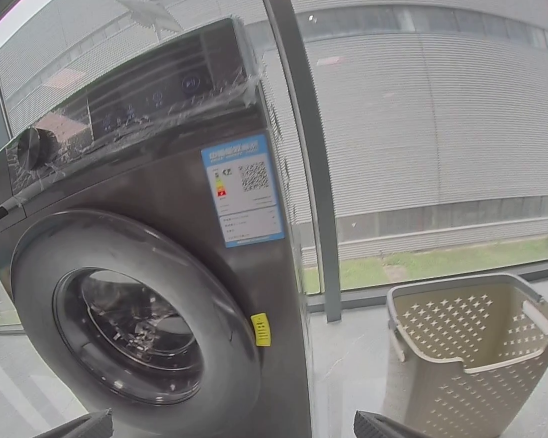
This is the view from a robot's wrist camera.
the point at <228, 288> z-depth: 12.3 inches
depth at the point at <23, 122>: 38.7 inches
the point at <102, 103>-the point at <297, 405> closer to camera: the point at <102, 103>
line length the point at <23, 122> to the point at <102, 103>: 54.0 inches
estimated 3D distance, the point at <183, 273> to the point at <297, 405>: 11.4 inches
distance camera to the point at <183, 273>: 11.8 inches
